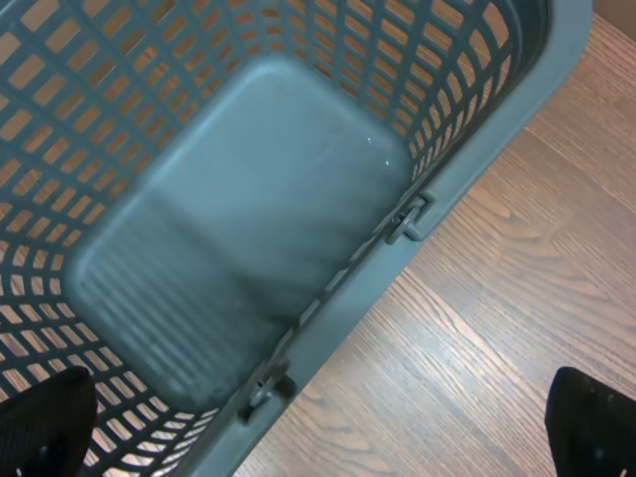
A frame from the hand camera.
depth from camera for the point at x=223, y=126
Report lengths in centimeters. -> 48.2 cm
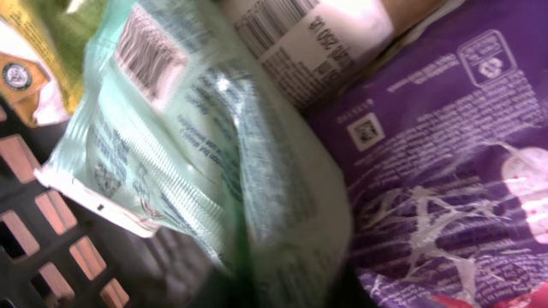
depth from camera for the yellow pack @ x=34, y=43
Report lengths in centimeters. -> 9.9 cm
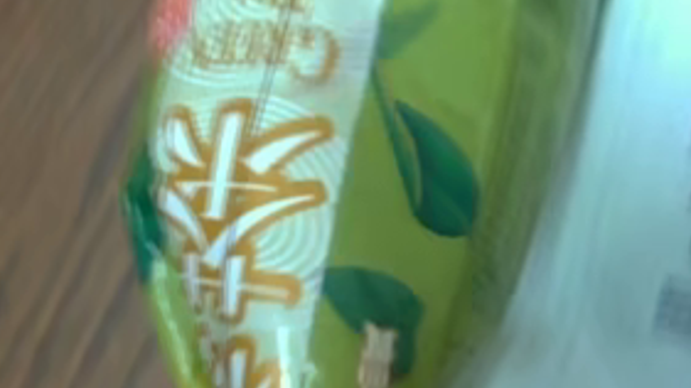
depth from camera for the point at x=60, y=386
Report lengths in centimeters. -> 17.5 cm
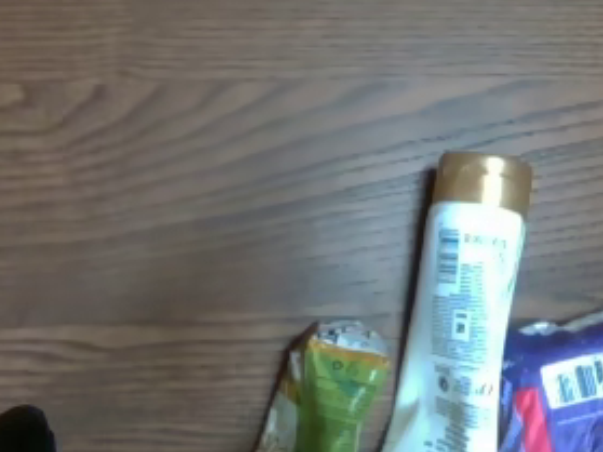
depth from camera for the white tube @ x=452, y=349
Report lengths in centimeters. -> 31.7 cm
